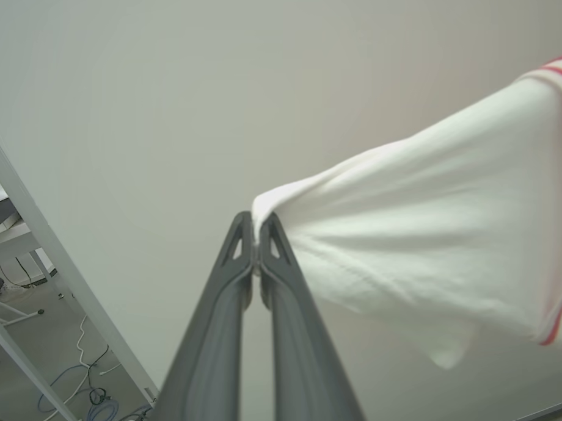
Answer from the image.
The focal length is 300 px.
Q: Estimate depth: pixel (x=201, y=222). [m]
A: approx. 0.403 metres
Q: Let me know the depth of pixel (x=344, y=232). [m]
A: approx. 0.139 metres
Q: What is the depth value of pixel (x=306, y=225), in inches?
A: approx. 5.1 inches
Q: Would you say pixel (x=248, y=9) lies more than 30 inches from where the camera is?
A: no
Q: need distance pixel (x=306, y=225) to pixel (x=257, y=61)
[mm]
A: approx. 258 millimetres
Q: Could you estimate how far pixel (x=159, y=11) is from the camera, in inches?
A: approx. 11.0 inches
